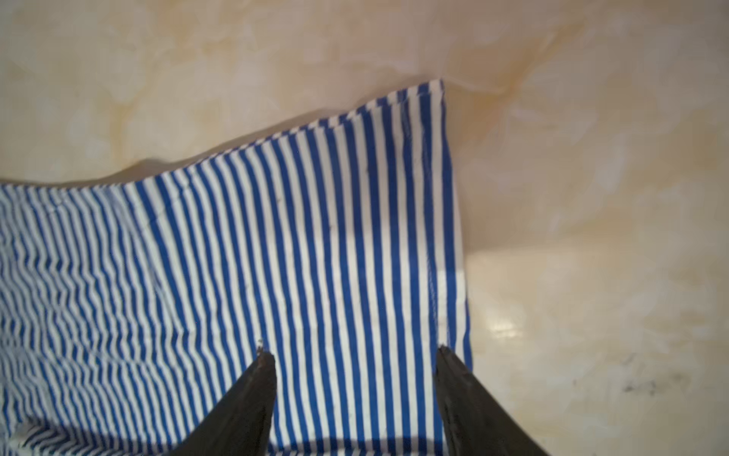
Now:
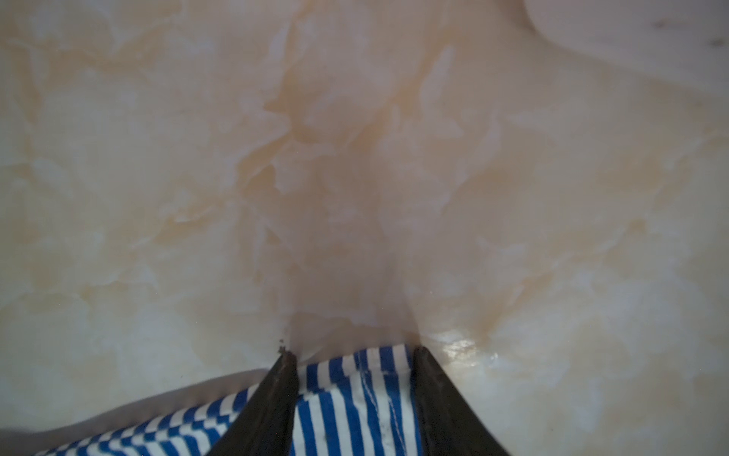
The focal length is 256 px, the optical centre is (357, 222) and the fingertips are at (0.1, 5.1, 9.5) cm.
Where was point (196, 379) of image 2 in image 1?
[274, 121]
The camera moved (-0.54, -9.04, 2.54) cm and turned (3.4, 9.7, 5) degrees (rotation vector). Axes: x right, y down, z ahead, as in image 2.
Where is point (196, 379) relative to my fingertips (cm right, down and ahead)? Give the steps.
Same point in image 1: (274, 121)
Lens distortion: small
Without the rotation = (274, 121) rotated by (-3.4, -9.7, -5) degrees = (217, 141)
Parallax in y = 141 - 379 = -238 px
Pixels from centre = 141 - 222 = -81 px
Depth = (focal length * move down - pixels from centre * move ahead) / parallax = (256 * (-9.04) - (-81) * 2.54) / (-238) = (-2314.24 - (-205.74)) / (-238) = -2108.5 / (-238) = 8.9 cm
Right of the camera ≈ -5.5 cm
Down from the camera ≈ 5.1 cm
From the fingertips = (right, down, depth) - fingertips = (-5.5, 5.1, 8.9) - (0.1, 5.1, 9.5) = (-5.6, 0.0, -0.6) cm
Is that point where the fingertips would close? no
